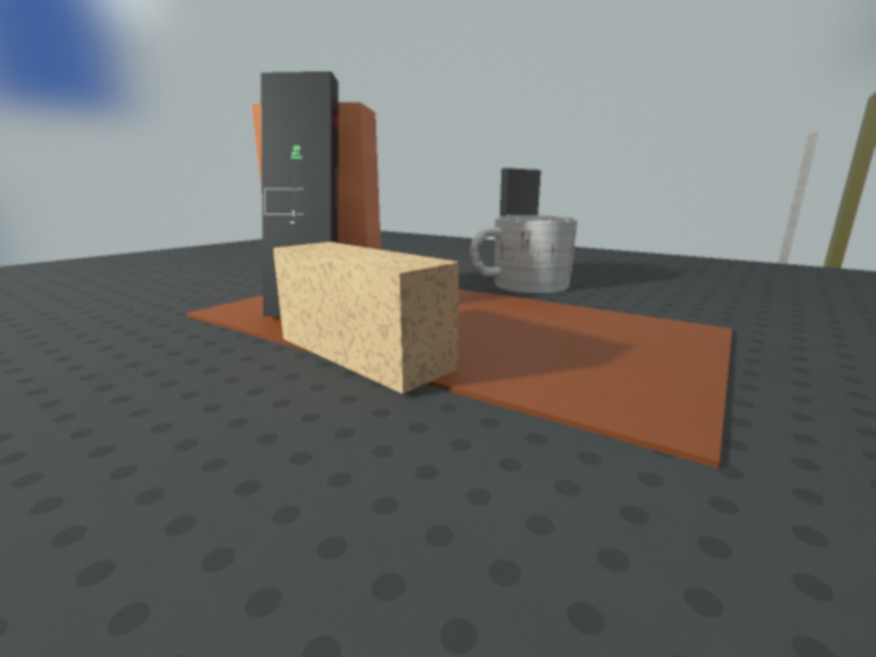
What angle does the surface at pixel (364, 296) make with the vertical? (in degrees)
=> 0
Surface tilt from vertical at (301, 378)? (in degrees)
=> 90
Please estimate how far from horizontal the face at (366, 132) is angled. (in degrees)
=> 90
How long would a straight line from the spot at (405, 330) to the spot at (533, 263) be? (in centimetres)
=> 26.7
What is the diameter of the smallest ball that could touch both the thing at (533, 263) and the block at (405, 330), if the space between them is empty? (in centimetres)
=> 17.7
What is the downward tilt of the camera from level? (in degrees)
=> 18
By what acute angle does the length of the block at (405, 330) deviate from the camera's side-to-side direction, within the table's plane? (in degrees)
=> 44
